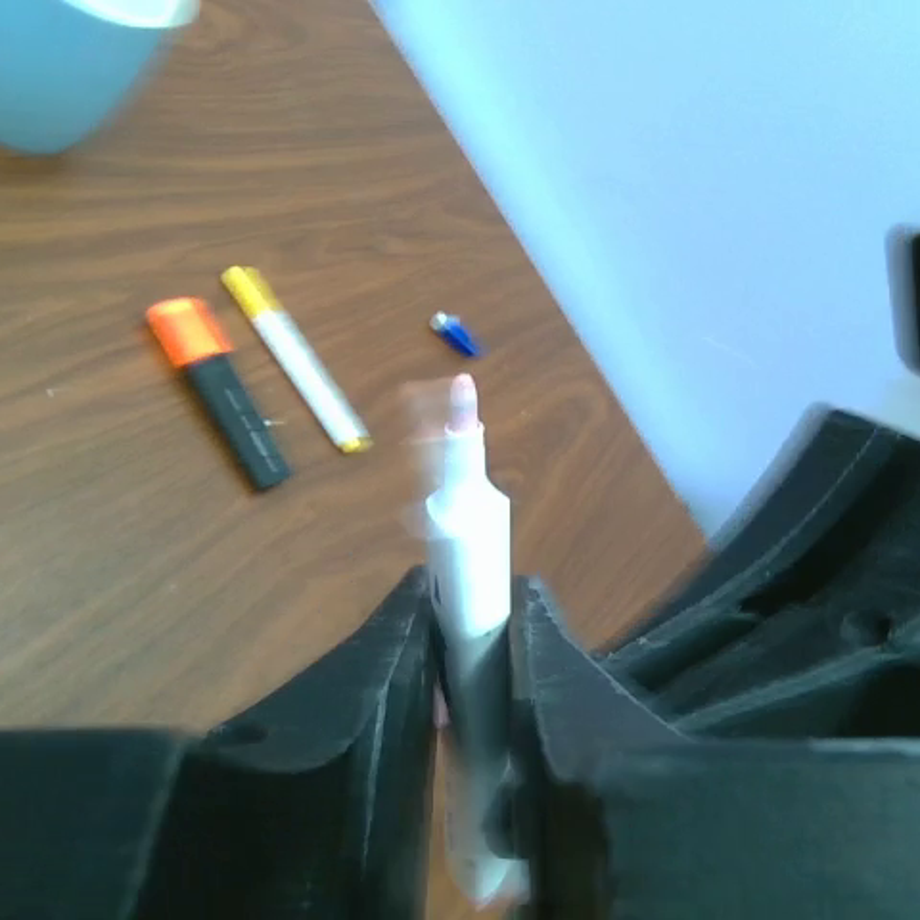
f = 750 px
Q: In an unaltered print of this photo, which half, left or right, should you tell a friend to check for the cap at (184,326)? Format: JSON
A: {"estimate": "left"}
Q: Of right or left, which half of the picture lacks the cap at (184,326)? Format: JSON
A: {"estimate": "right"}
